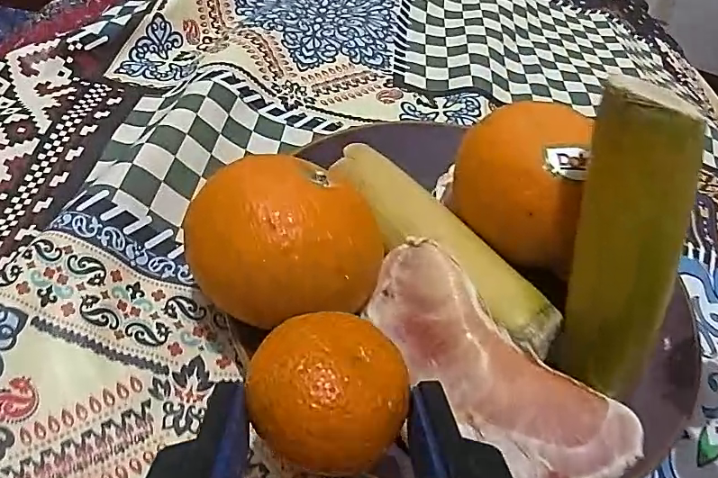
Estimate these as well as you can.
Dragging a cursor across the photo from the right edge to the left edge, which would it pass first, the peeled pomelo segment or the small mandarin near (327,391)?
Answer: the peeled pomelo segment
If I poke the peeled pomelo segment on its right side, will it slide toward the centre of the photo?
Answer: yes
